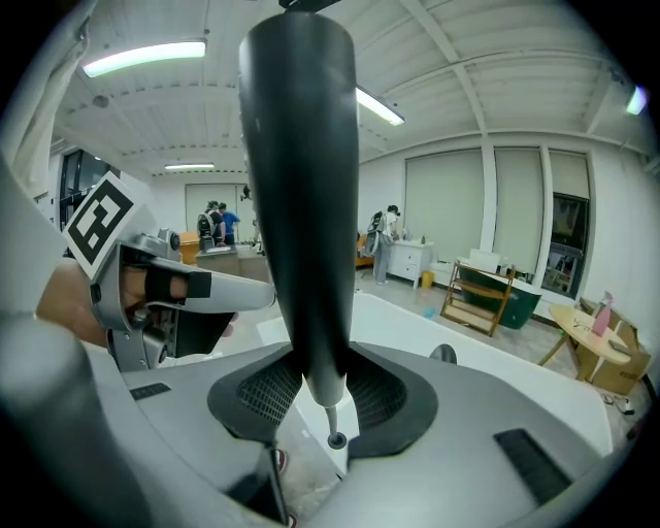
Q: The point at [246, 222] is less than 3 m from camera, true? (yes/no)
A: no
Q: So how far is the point at [431, 145] from the point at [436, 238]? Reply in plain English.
A: Straight line: 1.78 m.
Q: What's the depth of the point at [447, 167] in this frame? Reply in plain English.
A: 2.11 m from the camera.
Q: Which is closer: the point at [419, 235], the point at [392, 339]? Reply in plain English.
A: The point at [392, 339] is the nearer one.
Q: What distance separates the point at [431, 145] from the camera? Reply in plain English.
A: It's about 2.18 m away.
Q: Distance of the point at [440, 137] from the lens? Reply in plain English.
A: I'd say 1.83 m.
Q: Tell me how far it is between the point at [392, 339] and the point at [447, 167]. Reply in plain English.
A: About 3.06 m apart.
Q: Can you measure the point at [246, 222] to the point at [419, 235]? Reply in plain English.
A: Looks like 4.93 m.
